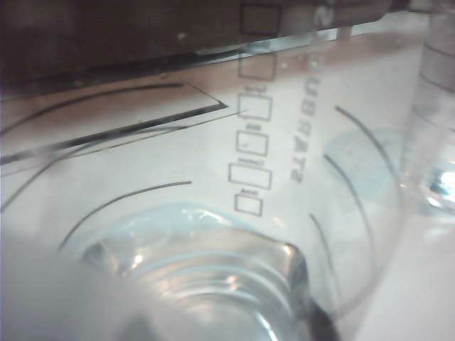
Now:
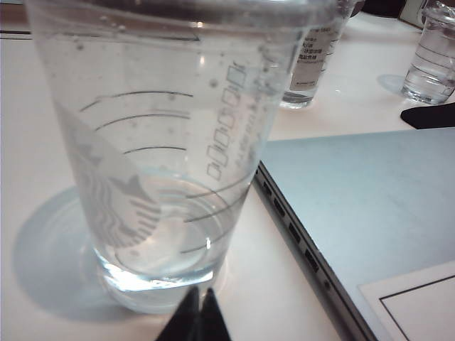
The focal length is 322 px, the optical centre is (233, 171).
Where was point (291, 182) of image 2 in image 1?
out of view
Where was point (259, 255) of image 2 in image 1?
out of view
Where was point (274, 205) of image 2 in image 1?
out of view
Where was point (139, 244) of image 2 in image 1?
out of view
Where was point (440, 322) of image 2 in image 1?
out of view
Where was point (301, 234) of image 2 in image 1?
out of view
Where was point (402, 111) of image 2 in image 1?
out of view
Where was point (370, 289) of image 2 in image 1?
out of view
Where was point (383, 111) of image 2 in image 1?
out of view
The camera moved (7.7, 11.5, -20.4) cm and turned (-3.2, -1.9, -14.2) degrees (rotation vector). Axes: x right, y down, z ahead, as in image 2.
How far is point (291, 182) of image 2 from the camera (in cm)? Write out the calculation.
In image 1: out of view, so can't triangulate
Depth by eye ≈ 22.9 cm
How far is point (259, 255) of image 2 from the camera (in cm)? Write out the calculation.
In image 1: out of view, so can't triangulate
Depth by eye ≈ 19.8 cm
